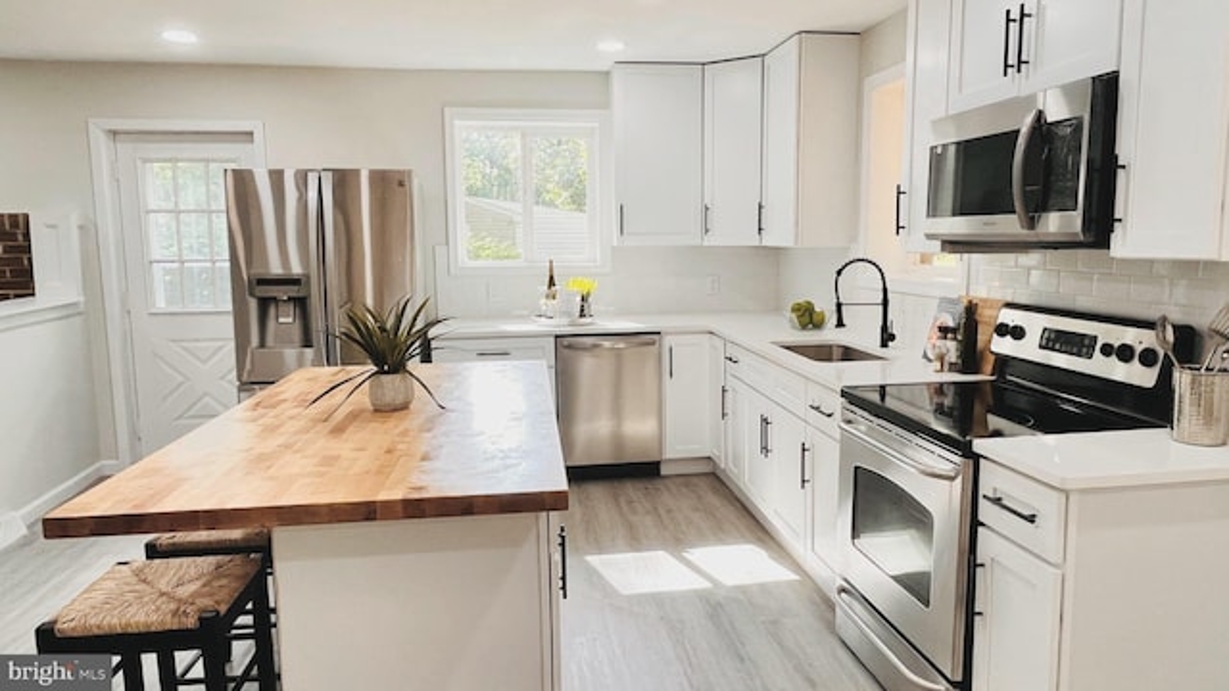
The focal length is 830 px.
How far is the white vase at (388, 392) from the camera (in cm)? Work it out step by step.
Opposite edges: (367, 392), (415, 392)
Physical size ~ 14.2 cm
Size in the image = 415 - 367 = 48 px
Distance from the camera = focal length * physical size / size in the image = 830 * 14.2 / 48 = 245.5 cm
